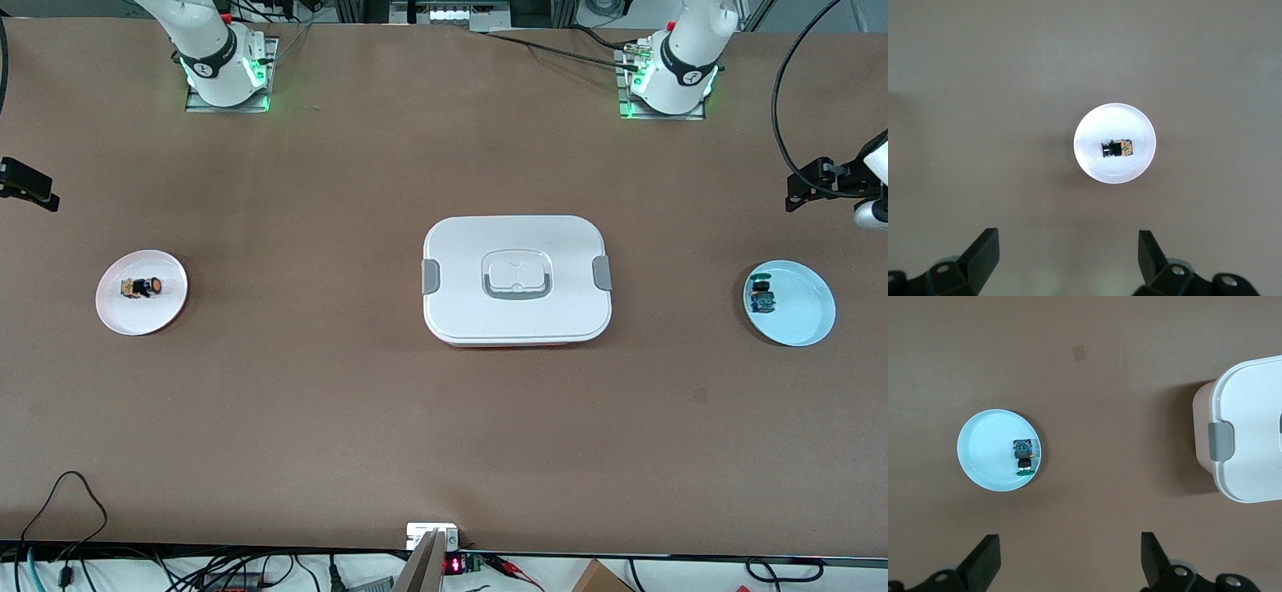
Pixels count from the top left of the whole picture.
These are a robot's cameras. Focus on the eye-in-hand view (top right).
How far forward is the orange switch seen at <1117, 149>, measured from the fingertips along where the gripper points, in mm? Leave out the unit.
370
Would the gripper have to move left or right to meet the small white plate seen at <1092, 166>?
right
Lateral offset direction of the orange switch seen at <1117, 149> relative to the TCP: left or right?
right
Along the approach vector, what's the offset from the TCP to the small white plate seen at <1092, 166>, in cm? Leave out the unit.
40.1
